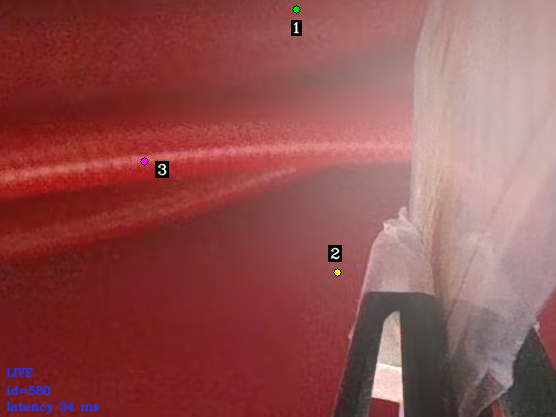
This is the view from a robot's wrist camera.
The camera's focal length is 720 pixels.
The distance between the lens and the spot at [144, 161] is 8.4 in.
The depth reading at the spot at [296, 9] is 9.2 in.
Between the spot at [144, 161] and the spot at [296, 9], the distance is 2.7 in.
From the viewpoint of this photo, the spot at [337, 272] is 11.0 in away.
